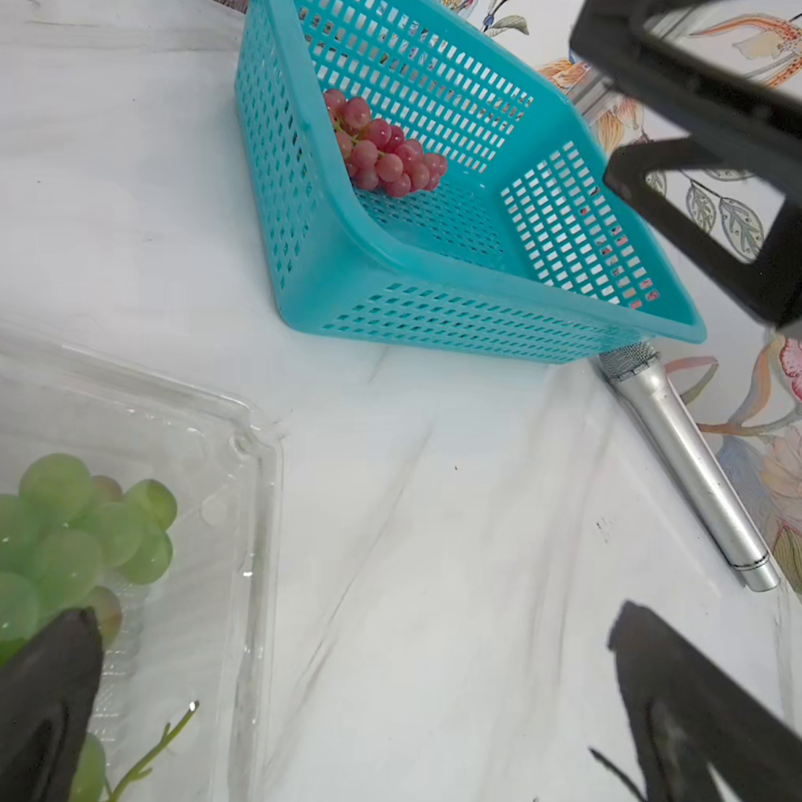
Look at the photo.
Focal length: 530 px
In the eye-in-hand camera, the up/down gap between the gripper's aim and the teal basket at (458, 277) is 0.010 metres up.
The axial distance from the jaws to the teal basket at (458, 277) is 0.145 metres.
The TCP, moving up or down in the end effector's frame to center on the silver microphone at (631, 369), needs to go 0.147 metres down.
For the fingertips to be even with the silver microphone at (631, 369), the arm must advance 0.347 metres.
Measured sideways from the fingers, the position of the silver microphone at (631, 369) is 0.242 metres right.
